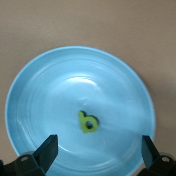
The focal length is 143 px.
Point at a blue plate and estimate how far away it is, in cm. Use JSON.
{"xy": [111, 84], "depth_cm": 19.0}
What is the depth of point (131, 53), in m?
0.19
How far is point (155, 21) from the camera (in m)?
0.18
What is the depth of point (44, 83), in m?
0.20
